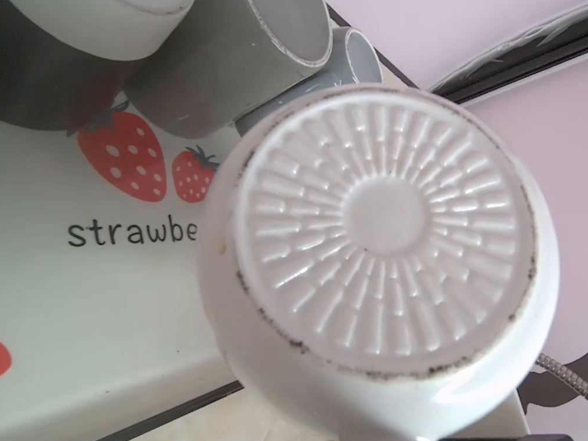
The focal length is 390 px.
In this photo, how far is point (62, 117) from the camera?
240 millimetres

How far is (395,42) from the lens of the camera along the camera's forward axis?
24.11 inches

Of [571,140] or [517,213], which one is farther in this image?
[571,140]

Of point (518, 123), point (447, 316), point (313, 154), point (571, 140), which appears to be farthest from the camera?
point (518, 123)

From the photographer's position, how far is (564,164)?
577mm

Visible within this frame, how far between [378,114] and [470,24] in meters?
0.611

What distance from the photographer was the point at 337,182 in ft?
0.314

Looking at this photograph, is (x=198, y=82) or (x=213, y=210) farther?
(x=198, y=82)

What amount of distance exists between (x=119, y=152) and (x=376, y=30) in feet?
1.474

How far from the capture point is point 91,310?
9.45 inches

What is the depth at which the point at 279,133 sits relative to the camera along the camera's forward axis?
10.0cm

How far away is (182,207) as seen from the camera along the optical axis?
0.293 metres

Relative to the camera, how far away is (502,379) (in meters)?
0.075

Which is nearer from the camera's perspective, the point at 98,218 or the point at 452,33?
the point at 98,218

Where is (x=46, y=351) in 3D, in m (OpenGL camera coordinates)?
(-0.116, -0.061, -0.223)

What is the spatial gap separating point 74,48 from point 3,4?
2.2 cm

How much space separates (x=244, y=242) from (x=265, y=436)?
10.10 inches

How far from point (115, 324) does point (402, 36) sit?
1.802ft

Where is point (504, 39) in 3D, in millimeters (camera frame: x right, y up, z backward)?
(357, 290, -626)

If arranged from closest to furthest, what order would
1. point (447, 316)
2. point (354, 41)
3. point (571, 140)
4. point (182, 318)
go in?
point (447, 316) < point (182, 318) < point (354, 41) < point (571, 140)

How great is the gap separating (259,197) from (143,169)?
206mm

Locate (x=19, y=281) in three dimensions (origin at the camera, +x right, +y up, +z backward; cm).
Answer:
(-12.6, -2.9, -22.4)

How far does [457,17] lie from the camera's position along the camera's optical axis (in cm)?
57.5
